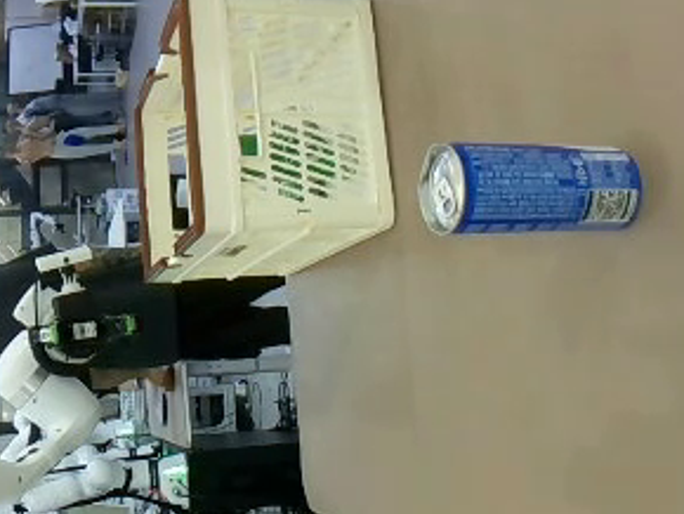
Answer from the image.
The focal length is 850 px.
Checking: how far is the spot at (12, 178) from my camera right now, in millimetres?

~5265 millimetres

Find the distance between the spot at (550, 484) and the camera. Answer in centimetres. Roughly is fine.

~61 centimetres

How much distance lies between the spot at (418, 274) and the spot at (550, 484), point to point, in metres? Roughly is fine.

~0.27 metres

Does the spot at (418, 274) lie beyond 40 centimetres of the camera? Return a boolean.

True

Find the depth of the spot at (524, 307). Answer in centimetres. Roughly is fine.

~64 centimetres

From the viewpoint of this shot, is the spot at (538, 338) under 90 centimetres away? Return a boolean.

True

